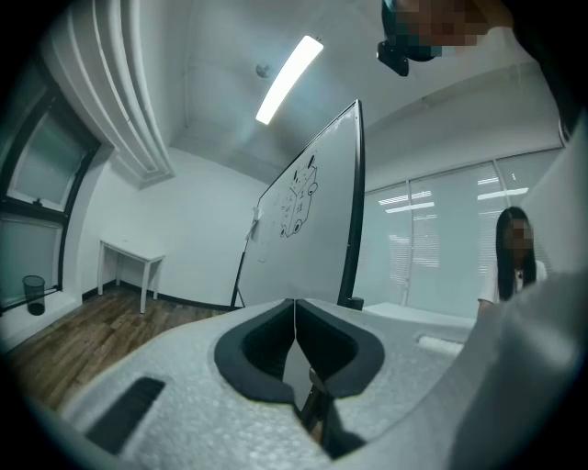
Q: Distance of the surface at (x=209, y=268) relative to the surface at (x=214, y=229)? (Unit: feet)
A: I get 2.2 ft.
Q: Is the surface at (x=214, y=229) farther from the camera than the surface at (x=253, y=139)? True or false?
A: false
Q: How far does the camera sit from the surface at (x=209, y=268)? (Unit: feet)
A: Approximately 6.9 ft.
